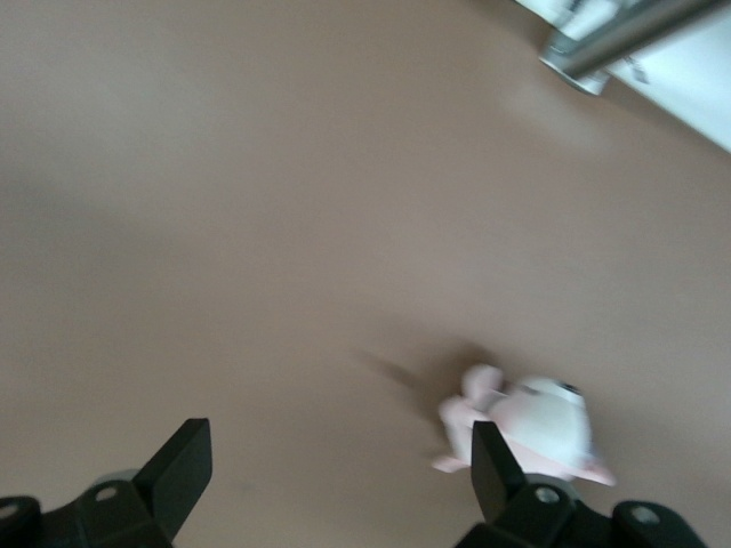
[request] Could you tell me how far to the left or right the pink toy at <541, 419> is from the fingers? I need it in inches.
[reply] right 7.0
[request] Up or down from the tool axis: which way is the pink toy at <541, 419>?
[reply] down
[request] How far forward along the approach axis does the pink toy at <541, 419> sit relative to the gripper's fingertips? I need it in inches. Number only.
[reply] 10.1
